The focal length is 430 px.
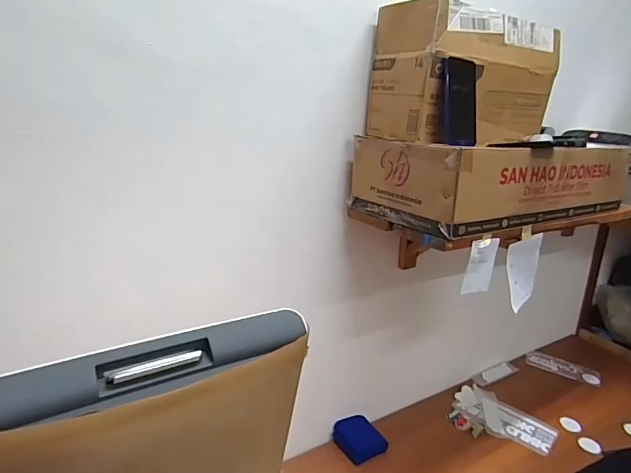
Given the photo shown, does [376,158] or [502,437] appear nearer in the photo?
[376,158]

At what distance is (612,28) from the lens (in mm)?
1243

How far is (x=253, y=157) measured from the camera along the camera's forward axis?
87.3cm

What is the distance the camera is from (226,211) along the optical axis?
2.980 ft

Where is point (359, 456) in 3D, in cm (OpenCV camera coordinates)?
(11.1, 55.1, 108.6)

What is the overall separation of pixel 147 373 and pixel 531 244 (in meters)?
0.73

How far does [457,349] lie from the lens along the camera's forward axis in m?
1.38

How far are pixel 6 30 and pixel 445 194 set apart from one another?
693 mm

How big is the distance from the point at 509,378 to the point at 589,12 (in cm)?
122.4

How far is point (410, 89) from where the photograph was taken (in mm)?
788

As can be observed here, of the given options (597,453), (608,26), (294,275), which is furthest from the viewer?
(608,26)

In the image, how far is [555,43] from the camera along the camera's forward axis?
883 mm

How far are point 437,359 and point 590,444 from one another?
0.47 m

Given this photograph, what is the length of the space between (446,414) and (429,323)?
0.27 metres

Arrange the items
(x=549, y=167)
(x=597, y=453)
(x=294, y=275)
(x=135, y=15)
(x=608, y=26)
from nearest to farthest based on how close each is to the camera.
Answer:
(x=135, y=15)
(x=549, y=167)
(x=294, y=275)
(x=597, y=453)
(x=608, y=26)

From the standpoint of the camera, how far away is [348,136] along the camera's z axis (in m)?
0.93

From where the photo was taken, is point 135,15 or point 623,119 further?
point 623,119

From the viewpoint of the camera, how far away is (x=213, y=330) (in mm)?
581

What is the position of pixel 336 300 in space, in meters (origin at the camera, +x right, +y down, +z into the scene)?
(0.055, 0.160, 1.083)

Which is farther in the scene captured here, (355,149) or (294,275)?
(294,275)

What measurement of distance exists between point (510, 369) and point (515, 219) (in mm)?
911

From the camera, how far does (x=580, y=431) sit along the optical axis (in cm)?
120.0

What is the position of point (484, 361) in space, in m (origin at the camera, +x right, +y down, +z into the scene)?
(0.580, 0.425, 1.445)
